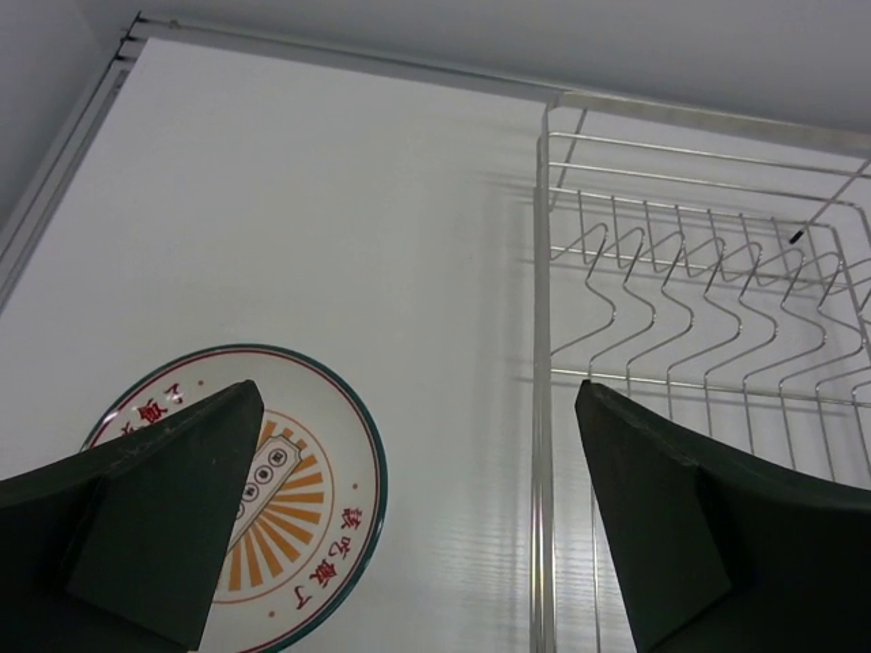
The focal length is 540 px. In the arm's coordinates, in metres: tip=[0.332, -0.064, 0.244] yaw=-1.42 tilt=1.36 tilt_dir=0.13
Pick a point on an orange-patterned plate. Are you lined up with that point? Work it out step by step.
Orange-patterned plate: at (309, 517)
Going straight down, the gripper lands at: (387, 516)
Error right in the picture ~ -0.050 m
Error up in the picture ~ 0.001 m
Picture right, in the arm's axes = (cos(yaw), sin(yaw)) = (cos(-1.42), sin(-1.42)) = (0.150, -0.989)
Picture up, in the arm's axes = (-sin(yaw), cos(yaw)) = (0.989, 0.150)
Move = error right * picture right + error up * picture up = -0.050 * (0.150, -0.989) + 0.001 * (0.989, 0.150) = (-0.007, 0.050) m
Target = tip + move = (0.332, -0.064) + (-0.007, 0.050) = (0.325, -0.014) m
Length of the move = sqrt((-0.007)**2 + 0.050**2) = 0.050 m
Lined up (within 0.02 m)? 0.050 >= 0.02, so no
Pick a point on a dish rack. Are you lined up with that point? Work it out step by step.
Dish rack: at (702, 261)
Going straight down, the gripper lands at: (387, 516)
Error right in the picture ~ 0.277 m
Error up in the picture ~ 0.223 m
Picture right, in the arm's axes = (cos(yaw), sin(yaw)) = (cos(-1.42), sin(-1.42)) = (0.150, -0.989)
Picture up, in the arm's axes = (-sin(yaw), cos(yaw)) = (0.989, 0.150)
Move = error right * picture right + error up * picture up = 0.277 * (0.150, -0.989) + 0.223 * (0.989, 0.150) = (0.262, -0.241) m
Target = tip + move = (0.332, -0.064) + (0.262, -0.241) = (0.594, -0.305) m
Length of the move = sqrt(0.262**2 + (-0.241)**2) = 0.356 m
Lined up (within 0.02 m)? 0.356 >= 0.02, so no
